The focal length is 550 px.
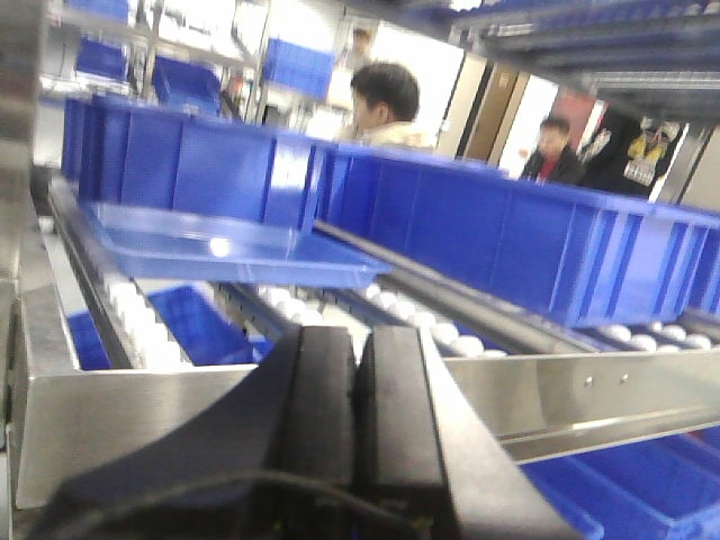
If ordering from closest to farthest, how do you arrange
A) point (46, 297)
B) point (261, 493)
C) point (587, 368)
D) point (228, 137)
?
point (261, 493)
point (46, 297)
point (587, 368)
point (228, 137)

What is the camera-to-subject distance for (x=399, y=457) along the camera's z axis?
0.07 m

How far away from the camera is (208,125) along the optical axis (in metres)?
0.80

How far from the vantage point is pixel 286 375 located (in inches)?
3.69

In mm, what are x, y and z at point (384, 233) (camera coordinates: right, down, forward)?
(67, -20, 979)

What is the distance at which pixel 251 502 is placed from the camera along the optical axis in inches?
2.39

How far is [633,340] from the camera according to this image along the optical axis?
73.2 cm

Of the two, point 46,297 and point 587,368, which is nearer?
point 46,297

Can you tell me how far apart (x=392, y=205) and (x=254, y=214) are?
241 mm

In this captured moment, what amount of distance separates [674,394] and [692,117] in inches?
43.04

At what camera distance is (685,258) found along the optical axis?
840mm

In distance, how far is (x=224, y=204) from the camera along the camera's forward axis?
84.6 cm

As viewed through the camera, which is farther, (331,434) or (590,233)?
(590,233)

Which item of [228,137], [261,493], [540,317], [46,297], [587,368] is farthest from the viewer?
[228,137]

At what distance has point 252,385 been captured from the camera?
0.295 feet

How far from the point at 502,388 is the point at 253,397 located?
0.41 meters

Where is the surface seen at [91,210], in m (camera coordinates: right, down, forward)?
(-0.328, -0.044, 0.719)

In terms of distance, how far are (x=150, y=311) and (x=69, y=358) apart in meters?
0.17

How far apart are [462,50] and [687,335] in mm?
735

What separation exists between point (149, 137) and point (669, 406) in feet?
2.37

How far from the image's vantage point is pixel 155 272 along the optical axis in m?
0.54

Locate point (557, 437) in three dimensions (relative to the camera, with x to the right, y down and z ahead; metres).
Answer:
(0.195, 0.178, 0.516)

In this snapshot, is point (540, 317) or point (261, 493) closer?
point (261, 493)
